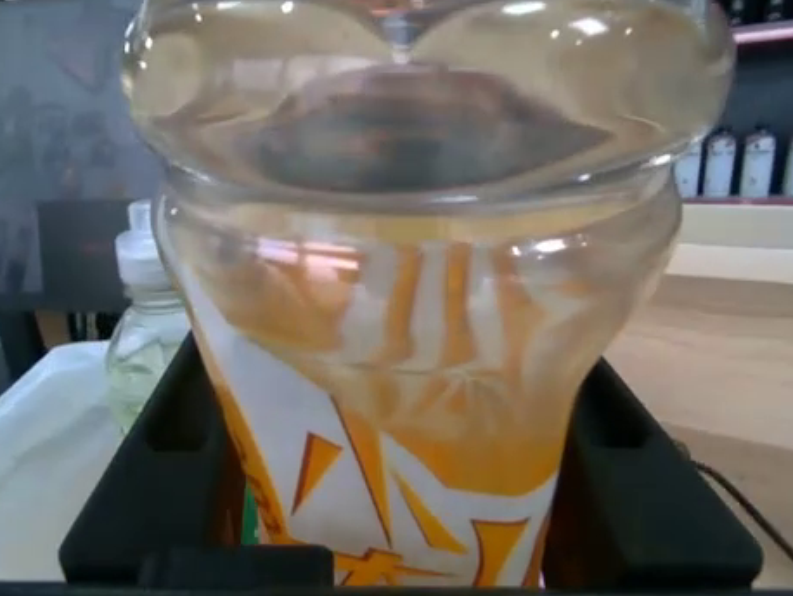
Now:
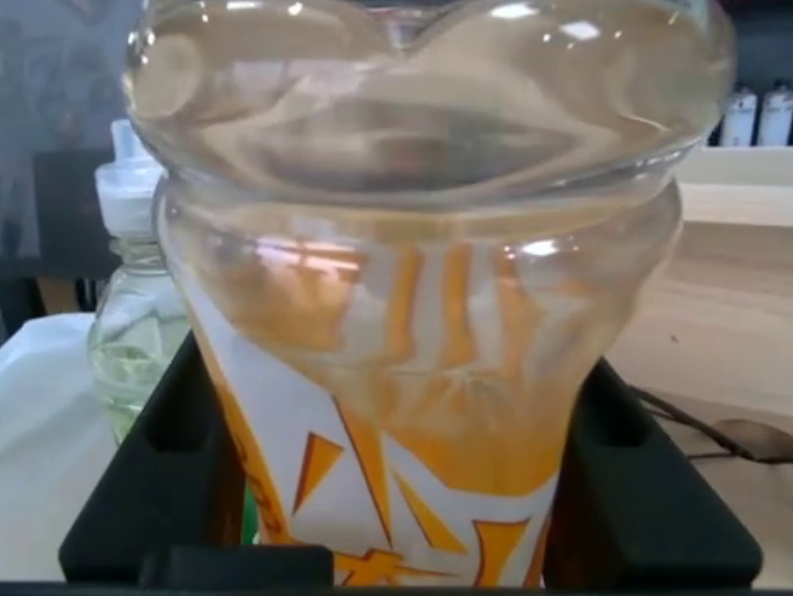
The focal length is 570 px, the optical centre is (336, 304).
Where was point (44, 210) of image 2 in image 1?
[46, 251]
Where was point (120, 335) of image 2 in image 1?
[130, 357]
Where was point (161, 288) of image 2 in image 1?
[164, 322]
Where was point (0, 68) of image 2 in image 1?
[11, 129]
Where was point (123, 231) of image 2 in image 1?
[136, 282]
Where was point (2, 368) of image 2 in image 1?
[35, 383]
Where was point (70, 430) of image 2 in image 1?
[80, 437]
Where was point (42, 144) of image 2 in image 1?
[46, 194]
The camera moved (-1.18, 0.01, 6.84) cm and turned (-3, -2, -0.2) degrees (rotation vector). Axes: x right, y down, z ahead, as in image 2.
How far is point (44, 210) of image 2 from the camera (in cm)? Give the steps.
In image 1: (46, 251)
Lens distortion: small
Corrected for the turn = (46, 251) rotated by (3, 2, 0.2) degrees = (69, 221)
Parallax in x = 69 − 44 = 25 px
Pixels from centre = 69 − 336 = -267 px
Depth = (focal length × move right − pixels from centre × move ahead) ÷ parallax = (570 × (-1.18) − (-267) × 6.84) ÷ 25 = (-672.6 − (-1826.28)) ÷ 25 = 1153.68 ÷ 25 = 46.1 cm
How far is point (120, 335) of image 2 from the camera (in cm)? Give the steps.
In image 1: (130, 357)
Lens distortion: small
Corrected for the turn = (130, 357) rotated by (3, 2, 0.2) degrees = (153, 326)
Parallax in x = 153 − 120 = 33 px
Pixels from centre = 153 − 336 = -183 px
Depth = (focal length × move right − pixels from centre × move ahead) ÷ parallax = (570 × (-1.18) − (-183) × 6.84) ÷ 33 = (-672.6 − (-1251.72)) ÷ 33 = 579.12 ÷ 33 = 17.5 cm
